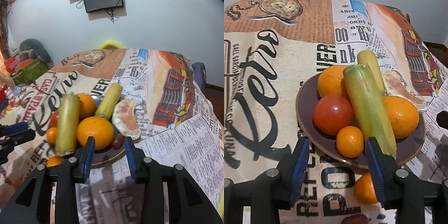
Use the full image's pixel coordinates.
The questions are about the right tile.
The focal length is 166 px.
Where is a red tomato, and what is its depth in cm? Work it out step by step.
Pixel: (333, 114)
Opposite edges: (316, 126), (349, 101)
Size in pixels = √((349 − 316)² + (126 − 101)²) = 41 px
Real size ≈ 4.6 cm
Distance from the camera = focal length × real size ÷ size in pixels = 166 × 4.6 ÷ 41 = 18.6 cm
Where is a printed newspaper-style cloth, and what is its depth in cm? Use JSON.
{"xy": [243, 87], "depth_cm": 21.3}
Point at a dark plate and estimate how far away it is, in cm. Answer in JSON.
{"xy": [412, 145], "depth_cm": 20.2}
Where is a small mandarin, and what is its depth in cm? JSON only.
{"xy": [350, 142], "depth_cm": 16.3}
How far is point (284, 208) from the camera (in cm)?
6.4
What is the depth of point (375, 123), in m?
0.166
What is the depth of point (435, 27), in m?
1.628
